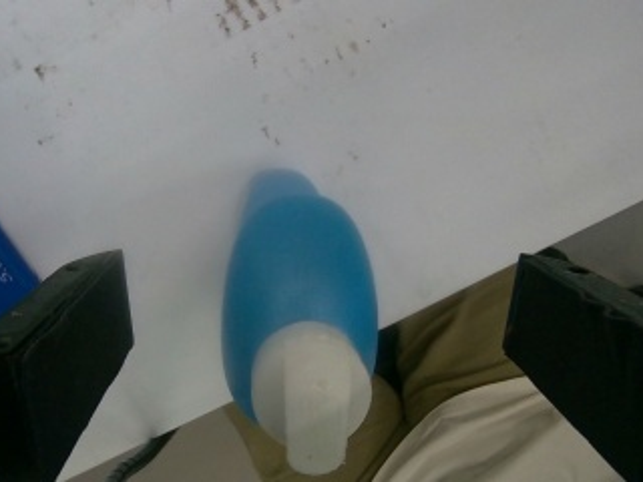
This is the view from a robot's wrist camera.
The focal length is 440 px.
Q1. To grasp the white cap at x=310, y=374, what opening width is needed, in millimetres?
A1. 31 mm

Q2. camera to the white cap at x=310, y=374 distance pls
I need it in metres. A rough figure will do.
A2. 0.11 m

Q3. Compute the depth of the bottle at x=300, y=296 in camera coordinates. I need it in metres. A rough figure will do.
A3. 0.13 m

